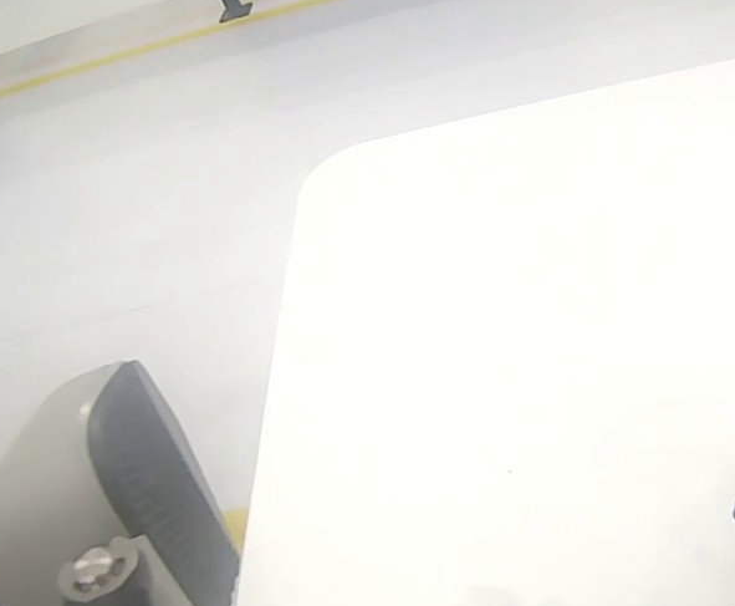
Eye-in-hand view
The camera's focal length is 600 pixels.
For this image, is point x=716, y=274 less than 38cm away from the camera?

Yes

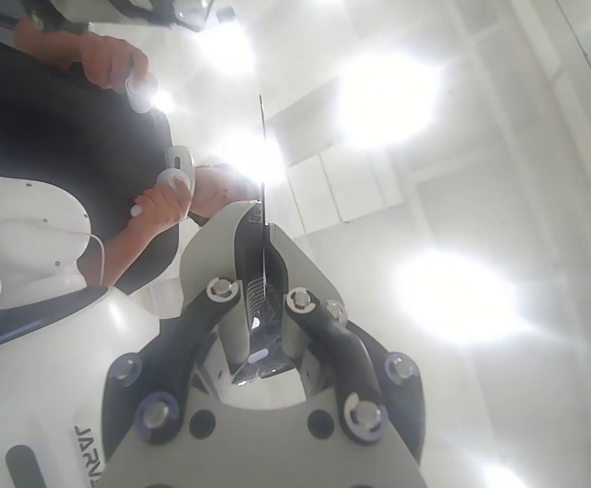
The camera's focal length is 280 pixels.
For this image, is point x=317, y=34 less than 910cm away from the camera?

Yes

